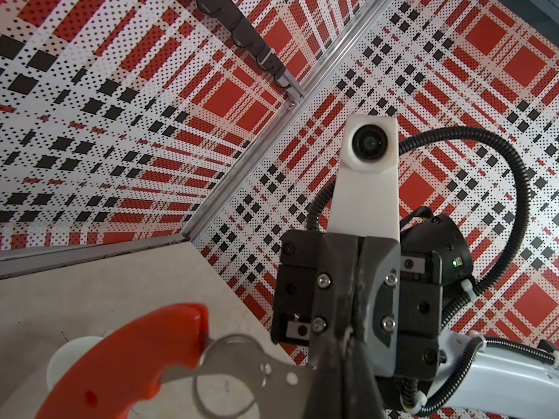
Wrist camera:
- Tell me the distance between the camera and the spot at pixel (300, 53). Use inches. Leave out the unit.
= 26
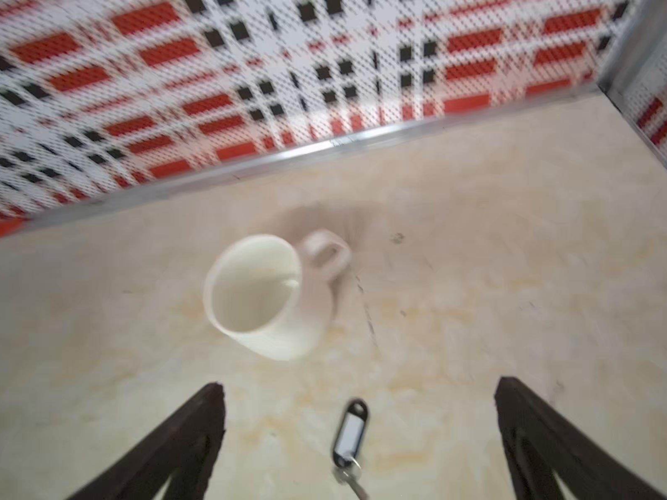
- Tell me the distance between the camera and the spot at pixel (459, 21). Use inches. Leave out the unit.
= 12
